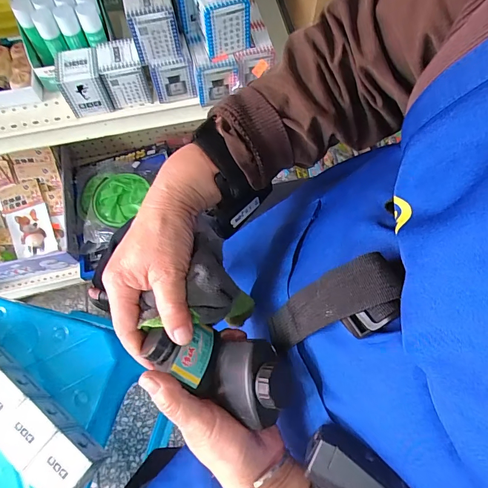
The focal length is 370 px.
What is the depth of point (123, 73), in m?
0.487
